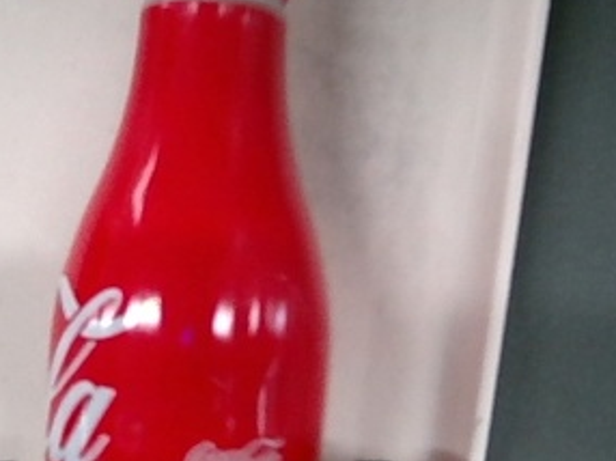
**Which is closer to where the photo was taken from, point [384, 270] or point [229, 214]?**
Point [229, 214].

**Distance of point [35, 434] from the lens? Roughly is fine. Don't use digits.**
Nineteen centimetres.

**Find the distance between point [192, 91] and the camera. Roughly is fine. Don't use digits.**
Fifteen centimetres.

